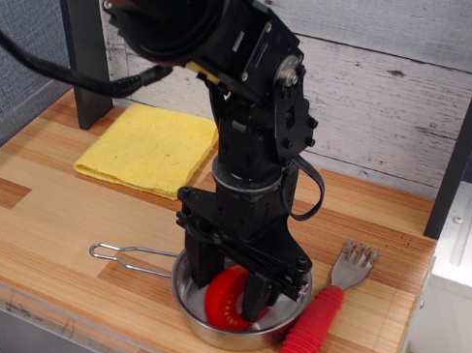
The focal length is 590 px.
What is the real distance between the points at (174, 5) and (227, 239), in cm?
17.8
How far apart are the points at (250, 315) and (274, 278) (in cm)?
4.2
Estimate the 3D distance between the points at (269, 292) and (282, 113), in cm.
12.0
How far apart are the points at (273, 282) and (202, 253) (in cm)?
5.7
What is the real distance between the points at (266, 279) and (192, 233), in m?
0.059
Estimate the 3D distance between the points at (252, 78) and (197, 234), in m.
0.143
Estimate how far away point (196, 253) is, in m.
0.388
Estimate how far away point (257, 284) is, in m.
0.358
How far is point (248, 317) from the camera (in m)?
0.386
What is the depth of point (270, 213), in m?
0.353
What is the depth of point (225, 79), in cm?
24.8
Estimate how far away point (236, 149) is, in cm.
31.5
